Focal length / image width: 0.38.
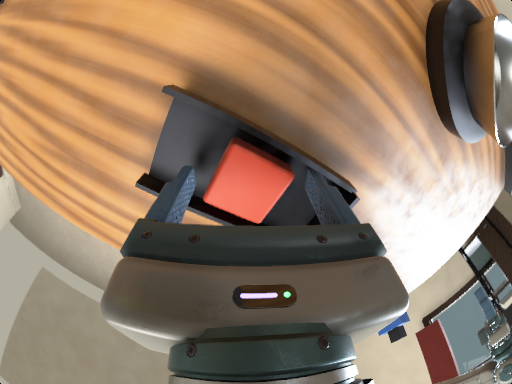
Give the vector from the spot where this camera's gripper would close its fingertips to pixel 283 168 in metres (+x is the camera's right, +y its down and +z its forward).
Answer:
(0.026, -0.006, -0.009)

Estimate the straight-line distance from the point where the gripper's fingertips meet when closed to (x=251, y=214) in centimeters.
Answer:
3.6

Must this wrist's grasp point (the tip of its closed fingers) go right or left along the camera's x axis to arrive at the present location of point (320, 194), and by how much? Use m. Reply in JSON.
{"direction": "right", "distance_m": 0.051}

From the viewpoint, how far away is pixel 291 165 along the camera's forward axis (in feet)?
0.572

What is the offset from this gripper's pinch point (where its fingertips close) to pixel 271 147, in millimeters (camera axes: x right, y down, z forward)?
(18, -26, 1)

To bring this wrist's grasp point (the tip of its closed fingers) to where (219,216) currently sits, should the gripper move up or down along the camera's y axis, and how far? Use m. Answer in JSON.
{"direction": "down", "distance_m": 0.037}

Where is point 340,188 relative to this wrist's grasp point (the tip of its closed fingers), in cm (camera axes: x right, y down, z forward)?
(9.2, 0.9, 2.4)

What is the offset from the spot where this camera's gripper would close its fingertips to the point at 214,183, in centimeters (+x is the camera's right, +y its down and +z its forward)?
(-3.0, 0.6, -0.7)

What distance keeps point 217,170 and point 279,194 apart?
0.056 m

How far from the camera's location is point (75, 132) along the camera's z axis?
150 millimetres

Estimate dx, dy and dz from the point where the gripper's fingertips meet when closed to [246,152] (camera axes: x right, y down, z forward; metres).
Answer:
(-0.003, -0.017, -0.020)

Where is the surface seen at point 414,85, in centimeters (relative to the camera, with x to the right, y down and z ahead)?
(17.6, -11.8, 13.8)

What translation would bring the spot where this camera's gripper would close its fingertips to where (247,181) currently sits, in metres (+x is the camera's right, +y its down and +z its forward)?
(-0.003, 0.004, -0.007)

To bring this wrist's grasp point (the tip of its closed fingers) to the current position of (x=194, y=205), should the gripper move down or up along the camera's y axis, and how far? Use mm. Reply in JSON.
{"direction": "down", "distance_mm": 26}

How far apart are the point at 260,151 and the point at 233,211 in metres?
0.059

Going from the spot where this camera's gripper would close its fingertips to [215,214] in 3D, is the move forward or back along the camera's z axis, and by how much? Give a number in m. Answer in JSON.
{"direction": "forward", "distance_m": 0.019}

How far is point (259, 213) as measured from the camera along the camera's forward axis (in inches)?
6.91

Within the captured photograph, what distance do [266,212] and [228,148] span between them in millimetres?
68

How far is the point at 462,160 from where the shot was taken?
0.620ft

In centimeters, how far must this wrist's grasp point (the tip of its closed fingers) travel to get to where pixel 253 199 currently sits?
2.0
